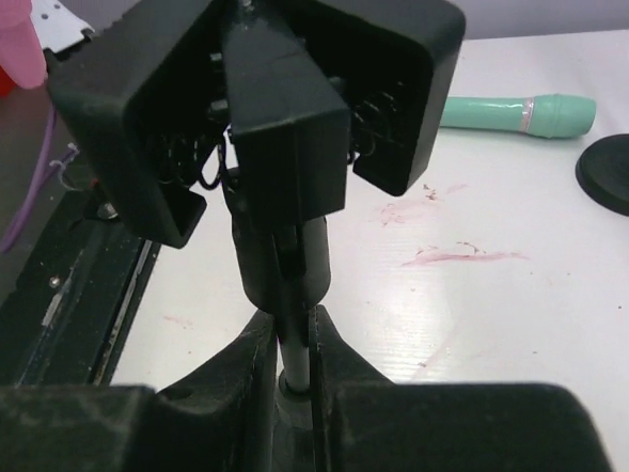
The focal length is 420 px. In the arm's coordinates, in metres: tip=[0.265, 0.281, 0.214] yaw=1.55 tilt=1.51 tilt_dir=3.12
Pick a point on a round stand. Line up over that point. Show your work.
Round stand: pixel (613, 168)
Spot straight below the gripper: (294, 314)
Gap right in the image ≈ 0.292 m
Gap up in the image ≈ 0.241 m
Image right, in the arm's axes = (cos(yaw), sin(yaw)) = (cos(1.55), sin(1.55)) = (0.021, 1.000)
Image up, in the arm's axes = (-sin(yaw), cos(yaw)) = (-1.000, 0.021)
Move = gap right · image right + gap up · image up = 0.292 · (0.021, 1.000) + 0.241 · (-1.000, 0.021) = (-0.235, 0.297) m
New position = tip + move = (0.265, 0.281) + (-0.235, 0.297) = (0.030, 0.578) m
Length of the move = √((-0.235)² + 0.297²) = 0.379 m
Lined up before the move (within 0.02 m)? 0.379 ≥ 0.02, so no
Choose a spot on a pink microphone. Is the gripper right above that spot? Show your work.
Pink microphone: pixel (3, 26)
Spot straight below the gripper: (294, 314)
Gap right in the image ≈ -0.125 m
Gap up in the image ≈ 0.121 m
Image right, in the arm's axes = (cos(yaw), sin(yaw)) = (cos(1.55), sin(1.55)) = (0.021, 1.000)
Image up, in the arm's axes = (-sin(yaw), cos(yaw)) = (-1.000, 0.021)
Move = gap right · image right + gap up · image up = -0.125 · (0.021, 1.000) + 0.121 · (-1.000, 0.021) = (-0.124, -0.122) m
New position = tip + move = (0.265, 0.281) + (-0.124, -0.122) = (0.141, 0.159) m
Length of the move = √((-0.124)² + (-0.122)²) = 0.174 m
Lined up (within 0.02 m)? 0.174 ≥ 0.02, so no
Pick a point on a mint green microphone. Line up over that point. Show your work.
Mint green microphone: pixel (551, 116)
Spot straight below the gripper: (294, 314)
Gap right in the image ≈ 0.250 m
Gap up in the image ≈ 0.308 m
Image right, in the arm's axes = (cos(yaw), sin(yaw)) = (cos(1.55), sin(1.55)) = (0.021, 1.000)
Image up, in the arm's axes = (-sin(yaw), cos(yaw)) = (-1.000, 0.021)
Move = gap right · image right + gap up · image up = 0.250 · (0.021, 1.000) + 0.308 · (-1.000, 0.021) = (-0.303, 0.256) m
New position = tip + move = (0.265, 0.281) + (-0.303, 0.256) = (-0.038, 0.537) m
Length of the move = √((-0.303)² + 0.256²) = 0.397 m
Lined up before the move (within 0.02 m)? 0.397 ≥ 0.02, so no
